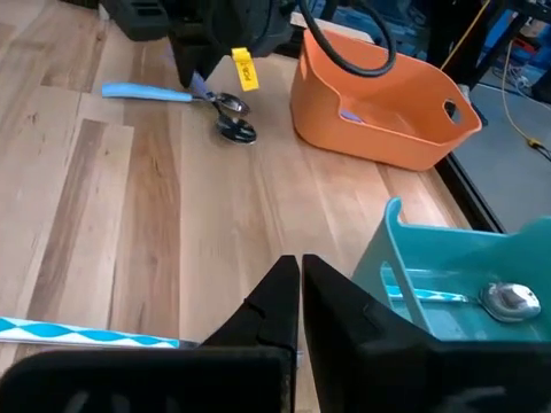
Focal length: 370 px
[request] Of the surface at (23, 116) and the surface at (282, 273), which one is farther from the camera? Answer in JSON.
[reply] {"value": "surface at (23, 116)"}
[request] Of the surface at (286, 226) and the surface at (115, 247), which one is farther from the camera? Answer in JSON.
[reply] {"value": "surface at (286, 226)"}
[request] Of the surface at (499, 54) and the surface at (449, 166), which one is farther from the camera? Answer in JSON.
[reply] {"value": "surface at (499, 54)"}
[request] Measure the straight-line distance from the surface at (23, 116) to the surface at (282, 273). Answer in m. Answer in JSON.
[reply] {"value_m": 0.320}
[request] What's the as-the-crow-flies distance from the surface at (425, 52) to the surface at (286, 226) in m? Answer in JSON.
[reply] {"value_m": 3.170}
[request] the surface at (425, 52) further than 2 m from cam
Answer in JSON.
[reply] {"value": true}
